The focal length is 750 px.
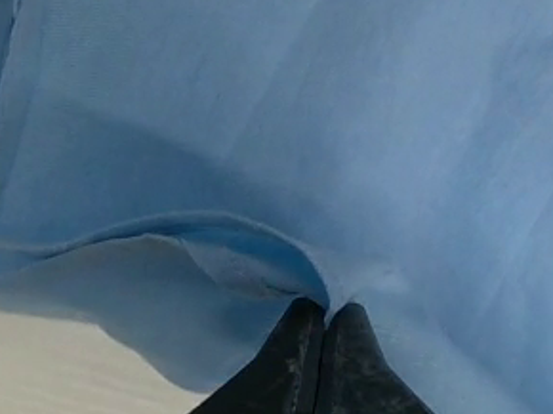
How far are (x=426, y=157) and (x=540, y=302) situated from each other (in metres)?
0.082

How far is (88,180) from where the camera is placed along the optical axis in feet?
0.672

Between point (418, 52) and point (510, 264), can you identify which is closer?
point (418, 52)

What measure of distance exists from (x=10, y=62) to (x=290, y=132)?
78 millimetres

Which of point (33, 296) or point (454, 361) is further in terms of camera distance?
point (454, 361)

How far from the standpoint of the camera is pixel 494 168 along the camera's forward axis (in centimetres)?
24.9

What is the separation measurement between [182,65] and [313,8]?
0.040 metres

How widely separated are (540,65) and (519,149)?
0.095ft

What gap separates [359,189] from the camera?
0.237 metres

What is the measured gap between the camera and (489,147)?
246mm

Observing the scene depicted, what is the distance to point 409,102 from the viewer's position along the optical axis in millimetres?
230

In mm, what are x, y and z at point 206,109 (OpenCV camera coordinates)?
(-19, -27, 212)

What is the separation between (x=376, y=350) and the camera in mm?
112

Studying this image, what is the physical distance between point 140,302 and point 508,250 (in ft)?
0.427

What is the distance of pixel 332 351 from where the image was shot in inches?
4.36

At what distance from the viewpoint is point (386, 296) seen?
24.4 centimetres

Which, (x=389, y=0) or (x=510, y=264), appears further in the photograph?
(x=510, y=264)

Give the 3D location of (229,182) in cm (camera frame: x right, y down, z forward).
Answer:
(-1.3, -0.7, 22.0)

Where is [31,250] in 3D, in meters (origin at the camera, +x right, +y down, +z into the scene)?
(-0.064, 0.012, 0.205)

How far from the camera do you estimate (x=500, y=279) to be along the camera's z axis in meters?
0.265
